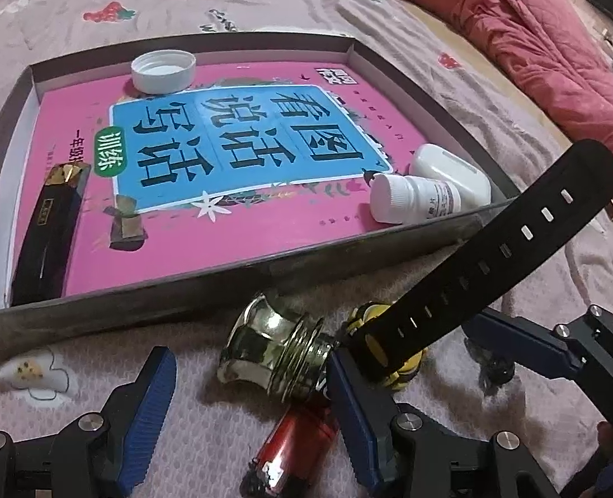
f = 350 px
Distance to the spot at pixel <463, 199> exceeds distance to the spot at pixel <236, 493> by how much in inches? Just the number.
3.6
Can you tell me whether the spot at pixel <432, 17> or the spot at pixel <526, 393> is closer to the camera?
spot at pixel <526, 393>
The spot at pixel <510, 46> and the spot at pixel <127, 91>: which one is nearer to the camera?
spot at pixel <127, 91>
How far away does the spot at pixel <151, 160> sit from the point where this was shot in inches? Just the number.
7.0
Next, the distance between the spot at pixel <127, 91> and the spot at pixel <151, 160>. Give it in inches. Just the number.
3.6
